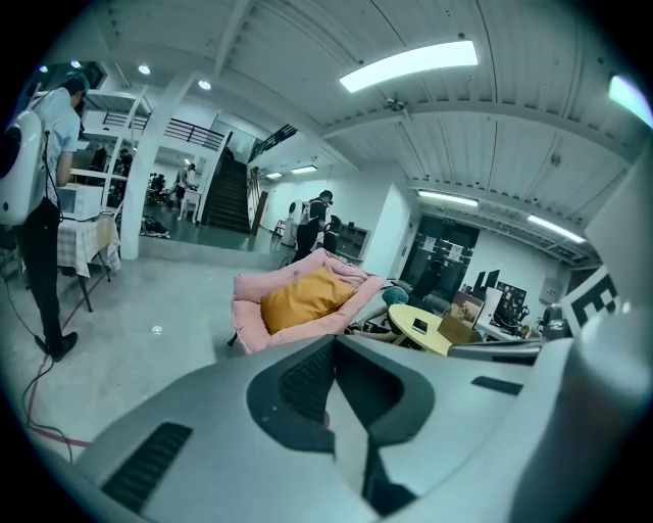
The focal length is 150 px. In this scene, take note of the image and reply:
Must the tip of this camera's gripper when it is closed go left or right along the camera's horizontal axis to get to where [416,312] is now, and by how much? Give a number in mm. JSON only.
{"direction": "right", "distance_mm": 568}

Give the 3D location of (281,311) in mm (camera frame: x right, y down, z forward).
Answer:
(-253, 258, 777)

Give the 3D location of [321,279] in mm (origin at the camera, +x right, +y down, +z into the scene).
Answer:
(-43, 104, 935)

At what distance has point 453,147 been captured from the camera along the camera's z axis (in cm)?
160.3

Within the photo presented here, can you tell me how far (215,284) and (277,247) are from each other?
206.0 cm

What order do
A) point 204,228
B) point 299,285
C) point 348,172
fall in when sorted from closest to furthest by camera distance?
1. point 299,285
2. point 204,228
3. point 348,172

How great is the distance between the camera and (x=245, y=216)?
422.5cm

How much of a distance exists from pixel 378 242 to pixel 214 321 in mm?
2973

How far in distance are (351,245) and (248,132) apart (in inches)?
253.71

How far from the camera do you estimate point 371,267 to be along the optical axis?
3.282m

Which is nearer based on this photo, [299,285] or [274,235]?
[299,285]

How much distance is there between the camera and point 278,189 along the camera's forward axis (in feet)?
18.391

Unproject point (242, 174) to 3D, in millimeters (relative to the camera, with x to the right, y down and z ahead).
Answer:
(-3313, -3373, 4996)

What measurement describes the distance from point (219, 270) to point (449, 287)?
5.568m

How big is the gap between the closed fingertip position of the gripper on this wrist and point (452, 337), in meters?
0.833

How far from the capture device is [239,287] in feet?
2.754

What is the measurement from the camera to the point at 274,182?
223.79 inches

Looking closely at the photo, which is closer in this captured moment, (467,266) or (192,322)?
(192,322)

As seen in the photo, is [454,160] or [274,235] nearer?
[454,160]

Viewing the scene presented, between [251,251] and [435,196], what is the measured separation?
11.998ft

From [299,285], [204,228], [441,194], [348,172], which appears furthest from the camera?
[348,172]

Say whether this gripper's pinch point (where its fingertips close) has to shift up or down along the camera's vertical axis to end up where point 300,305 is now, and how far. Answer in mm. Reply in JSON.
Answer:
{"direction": "down", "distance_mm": 175}

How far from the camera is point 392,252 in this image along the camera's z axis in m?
3.736

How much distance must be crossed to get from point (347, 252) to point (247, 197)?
3.968 meters

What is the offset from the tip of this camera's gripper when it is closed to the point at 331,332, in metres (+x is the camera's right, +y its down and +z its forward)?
(0.001, 0.257, 0.537)

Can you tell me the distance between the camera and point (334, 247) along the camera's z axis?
1.510 m

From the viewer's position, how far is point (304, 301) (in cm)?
80.0
